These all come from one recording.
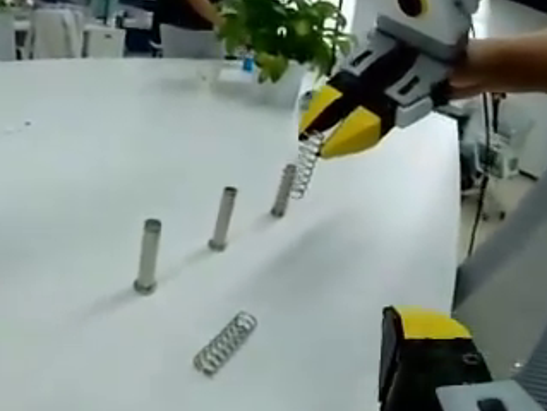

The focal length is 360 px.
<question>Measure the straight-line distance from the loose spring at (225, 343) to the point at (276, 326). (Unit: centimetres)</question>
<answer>4.5</answer>
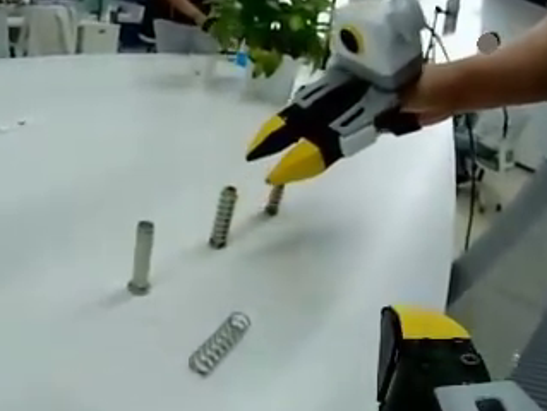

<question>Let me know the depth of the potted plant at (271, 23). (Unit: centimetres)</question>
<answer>82.3</answer>
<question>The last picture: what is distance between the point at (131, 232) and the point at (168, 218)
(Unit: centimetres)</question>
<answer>4.6</answer>
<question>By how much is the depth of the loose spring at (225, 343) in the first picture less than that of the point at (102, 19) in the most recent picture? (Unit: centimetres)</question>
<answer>287.8</answer>
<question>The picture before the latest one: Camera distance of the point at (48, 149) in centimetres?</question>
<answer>39.0</answer>
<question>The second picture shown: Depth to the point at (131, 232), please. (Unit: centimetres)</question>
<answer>30.6</answer>
